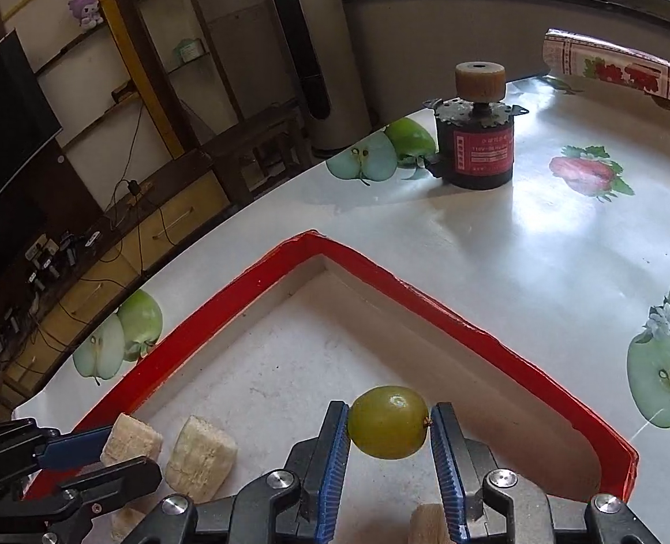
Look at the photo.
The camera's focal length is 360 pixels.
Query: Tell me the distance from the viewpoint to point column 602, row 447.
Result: 9.0 centimeters.
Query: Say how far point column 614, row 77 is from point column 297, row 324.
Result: 40.2 centimeters.
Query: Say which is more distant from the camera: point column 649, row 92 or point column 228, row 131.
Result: Point column 228, row 131.
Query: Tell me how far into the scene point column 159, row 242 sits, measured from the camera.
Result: 154.4 centimeters.
